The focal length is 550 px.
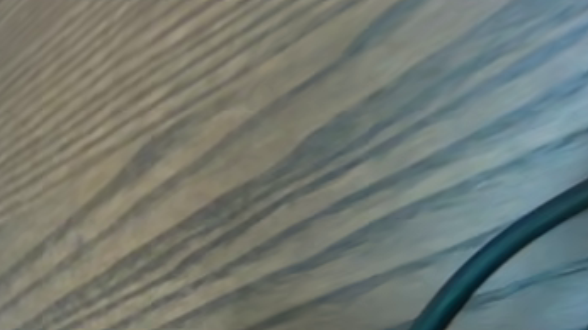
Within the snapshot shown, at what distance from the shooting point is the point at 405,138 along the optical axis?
109 mm

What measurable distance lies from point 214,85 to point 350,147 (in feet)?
0.139

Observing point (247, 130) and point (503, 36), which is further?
point (247, 130)

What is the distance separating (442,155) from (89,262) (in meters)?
0.109

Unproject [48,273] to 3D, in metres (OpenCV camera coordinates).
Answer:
(-0.079, 0.035, 0.170)

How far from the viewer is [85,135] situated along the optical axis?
0.547 ft

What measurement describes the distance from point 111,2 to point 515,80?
0.121 metres

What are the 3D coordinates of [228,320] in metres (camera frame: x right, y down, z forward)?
(-0.016, 0.037, 0.128)

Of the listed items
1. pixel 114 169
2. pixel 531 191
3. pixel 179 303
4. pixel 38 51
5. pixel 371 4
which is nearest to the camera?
pixel 531 191

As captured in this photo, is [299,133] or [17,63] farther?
[17,63]

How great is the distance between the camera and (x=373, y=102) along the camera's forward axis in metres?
0.114

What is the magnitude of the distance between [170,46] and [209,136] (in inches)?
1.19

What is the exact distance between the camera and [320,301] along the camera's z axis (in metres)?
0.116

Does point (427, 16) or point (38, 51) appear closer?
point (427, 16)

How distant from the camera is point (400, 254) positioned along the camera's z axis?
10.7cm

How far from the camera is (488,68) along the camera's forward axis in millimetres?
103

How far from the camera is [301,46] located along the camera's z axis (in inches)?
4.95

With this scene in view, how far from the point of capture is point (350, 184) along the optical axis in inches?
4.52

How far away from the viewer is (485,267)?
0.321 ft

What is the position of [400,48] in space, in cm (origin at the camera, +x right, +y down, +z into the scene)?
(2.1, -2.3, 11.3)

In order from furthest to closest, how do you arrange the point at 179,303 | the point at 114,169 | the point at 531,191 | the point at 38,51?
the point at 38,51, the point at 114,169, the point at 179,303, the point at 531,191

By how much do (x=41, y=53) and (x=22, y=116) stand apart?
2.3 cm
